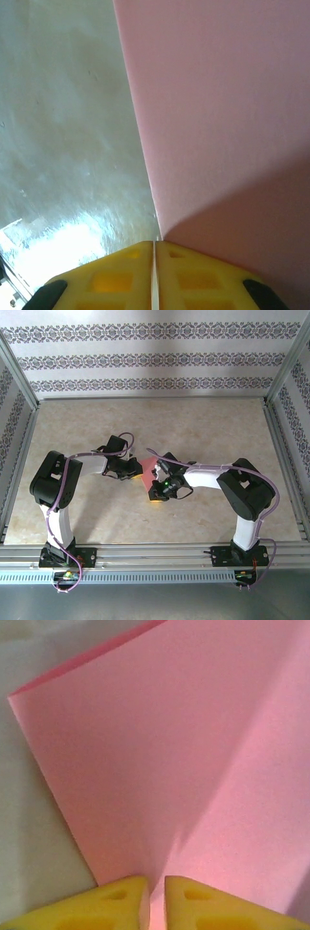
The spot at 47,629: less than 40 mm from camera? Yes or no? no
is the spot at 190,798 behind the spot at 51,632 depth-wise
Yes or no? yes
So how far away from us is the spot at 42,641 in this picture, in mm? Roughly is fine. about 60 mm
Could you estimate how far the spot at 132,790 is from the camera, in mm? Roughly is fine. about 85 mm
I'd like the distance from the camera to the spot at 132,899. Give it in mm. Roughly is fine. about 77 mm
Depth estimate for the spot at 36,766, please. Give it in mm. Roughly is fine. about 67 mm
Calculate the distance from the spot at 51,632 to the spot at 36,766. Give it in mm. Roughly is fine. about 23 mm
